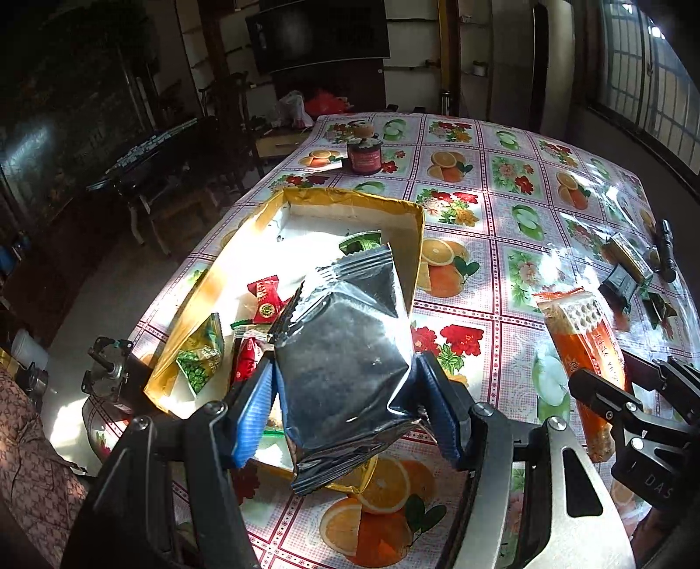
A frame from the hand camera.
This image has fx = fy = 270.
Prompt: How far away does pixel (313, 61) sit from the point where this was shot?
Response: The depth is 168.0 centimetres.

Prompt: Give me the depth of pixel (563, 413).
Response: That's 15.5 centimetres.

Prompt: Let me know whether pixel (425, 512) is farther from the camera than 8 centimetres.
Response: Yes.

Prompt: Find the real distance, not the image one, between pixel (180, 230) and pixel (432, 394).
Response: Around 176.8 centimetres.

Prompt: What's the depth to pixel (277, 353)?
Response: 10.3 centimetres from the camera.

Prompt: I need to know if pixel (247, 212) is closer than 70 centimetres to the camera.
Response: Yes.

